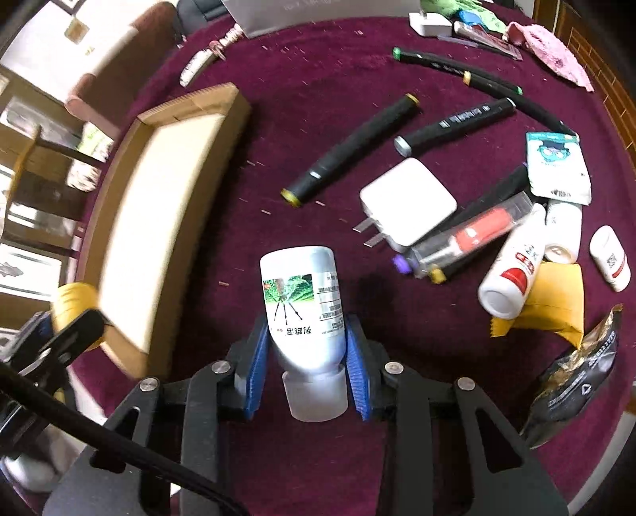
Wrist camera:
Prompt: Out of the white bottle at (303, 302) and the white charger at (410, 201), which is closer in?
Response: the white bottle

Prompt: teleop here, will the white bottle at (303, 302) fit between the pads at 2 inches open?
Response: yes

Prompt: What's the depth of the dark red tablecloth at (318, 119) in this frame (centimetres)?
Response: ~19.7 centimetres

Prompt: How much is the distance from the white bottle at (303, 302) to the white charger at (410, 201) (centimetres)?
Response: ~9.4 centimetres

